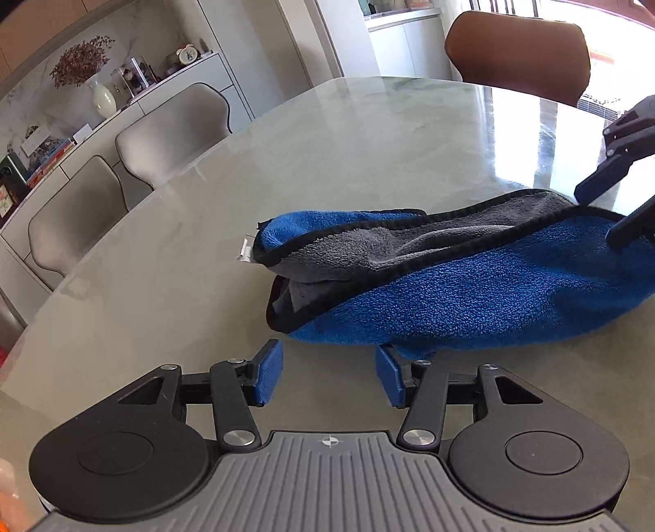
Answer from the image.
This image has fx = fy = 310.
Operator: What is the depth value of the marble worktop seen at (368, 135)?
1) 399 mm
2) 3052 mm
3) 1549 mm
4) 786 mm
Robot: 1
Operator: Report the depth value at the spot at (144, 153).
1) 1497 mm
2) 527 mm
3) 888 mm
Robot: 3
Operator: Is it the case that the spot at (288, 180) lies farther from the camera than the spot at (278, 68)?
1) No
2) Yes
Robot: 1
Operator: Give the 3D distance separating the spot at (278, 68) and the marble worktop seen at (368, 135).
1) 1177 mm
2) 263 mm
3) 556 mm
4) 124 mm
Robot: 1
